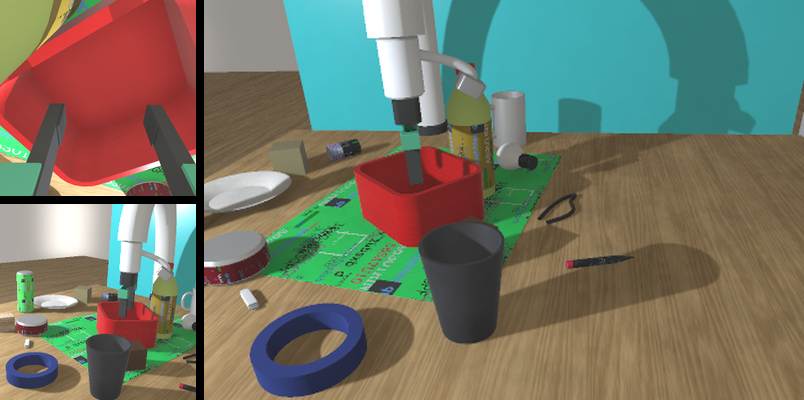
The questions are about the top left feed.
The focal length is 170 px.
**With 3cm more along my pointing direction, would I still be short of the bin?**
Yes

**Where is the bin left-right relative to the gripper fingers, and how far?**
0.7cm right, more or less.

